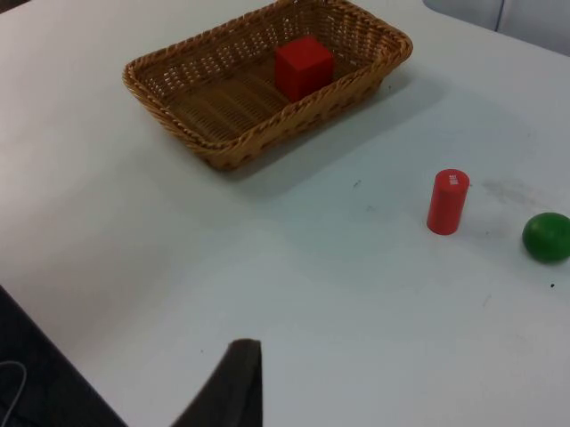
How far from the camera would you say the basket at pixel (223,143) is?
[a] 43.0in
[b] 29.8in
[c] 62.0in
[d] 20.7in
d
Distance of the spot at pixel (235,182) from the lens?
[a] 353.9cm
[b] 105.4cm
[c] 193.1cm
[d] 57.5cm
d
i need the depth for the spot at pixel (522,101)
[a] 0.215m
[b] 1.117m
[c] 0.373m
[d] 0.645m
d
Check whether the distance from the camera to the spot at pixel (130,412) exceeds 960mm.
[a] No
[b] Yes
a
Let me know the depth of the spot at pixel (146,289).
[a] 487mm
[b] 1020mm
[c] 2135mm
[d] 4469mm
a
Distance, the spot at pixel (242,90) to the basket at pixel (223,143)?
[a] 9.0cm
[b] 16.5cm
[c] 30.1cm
b
